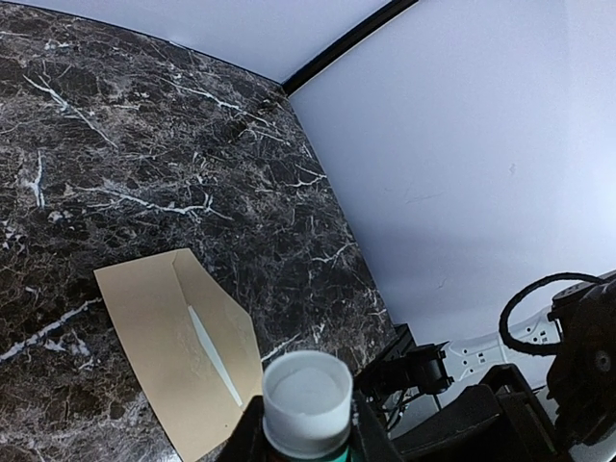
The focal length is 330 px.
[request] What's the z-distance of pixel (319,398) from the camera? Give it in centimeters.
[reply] 6.6
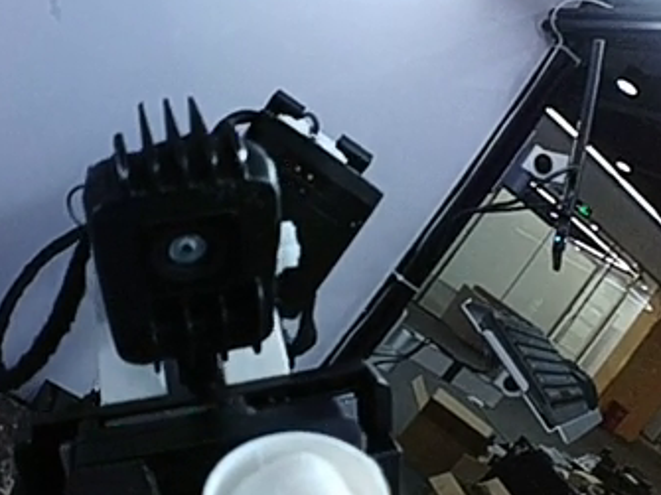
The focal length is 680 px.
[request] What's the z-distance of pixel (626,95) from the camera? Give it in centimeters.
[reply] 451.3
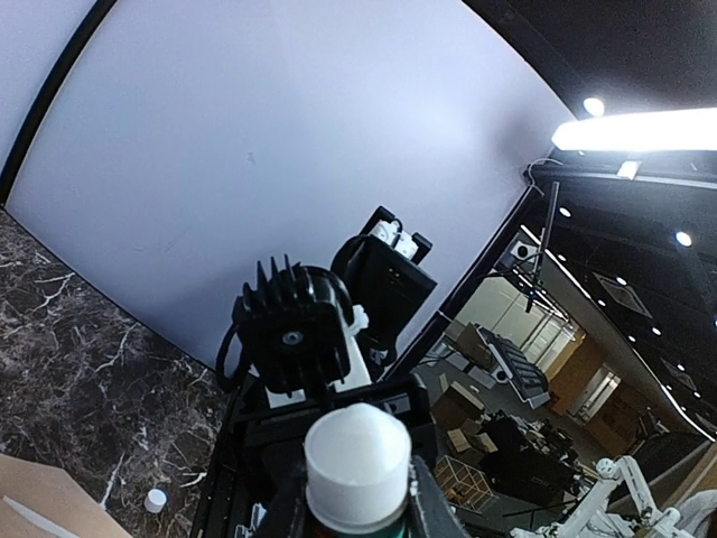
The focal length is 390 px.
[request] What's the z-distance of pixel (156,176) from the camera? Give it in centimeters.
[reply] 69.9
